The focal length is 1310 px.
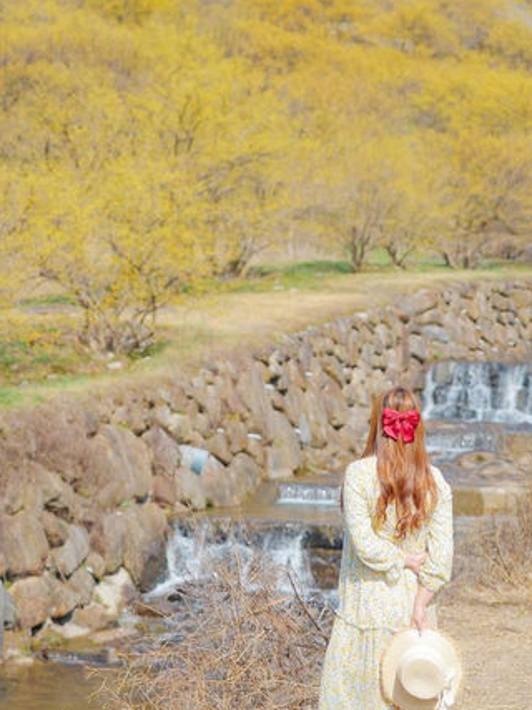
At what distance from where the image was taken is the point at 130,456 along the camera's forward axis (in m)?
13.3

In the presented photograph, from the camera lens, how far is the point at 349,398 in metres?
19.6

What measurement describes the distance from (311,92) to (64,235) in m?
23.8

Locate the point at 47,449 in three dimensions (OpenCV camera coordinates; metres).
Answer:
(-1.98, 0.85, 12.01)

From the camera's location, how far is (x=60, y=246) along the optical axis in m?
14.7

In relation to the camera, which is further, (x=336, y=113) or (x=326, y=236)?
(x=336, y=113)

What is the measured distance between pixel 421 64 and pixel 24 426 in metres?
33.7

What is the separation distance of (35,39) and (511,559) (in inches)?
1032

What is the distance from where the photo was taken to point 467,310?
24057 mm

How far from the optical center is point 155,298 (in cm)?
1580

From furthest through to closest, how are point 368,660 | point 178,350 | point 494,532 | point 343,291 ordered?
point 343,291, point 178,350, point 494,532, point 368,660

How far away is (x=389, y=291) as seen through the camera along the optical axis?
76.7 feet

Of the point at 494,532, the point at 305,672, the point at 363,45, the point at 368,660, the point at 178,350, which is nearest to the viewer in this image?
the point at 368,660

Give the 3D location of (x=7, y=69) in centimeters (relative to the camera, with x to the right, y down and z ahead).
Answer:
(-651, -718, 3250)

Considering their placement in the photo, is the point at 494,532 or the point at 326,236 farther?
the point at 326,236

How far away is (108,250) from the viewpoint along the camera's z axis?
1550cm

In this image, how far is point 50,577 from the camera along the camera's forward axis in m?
11.4

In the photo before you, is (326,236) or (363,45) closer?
(326,236)

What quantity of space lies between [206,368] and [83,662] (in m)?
6.06

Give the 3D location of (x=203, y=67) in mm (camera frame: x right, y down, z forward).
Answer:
(-1182, -5430, 24425)

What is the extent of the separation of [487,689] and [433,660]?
9.53 feet

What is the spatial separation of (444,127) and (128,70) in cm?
869

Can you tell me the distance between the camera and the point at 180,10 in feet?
146
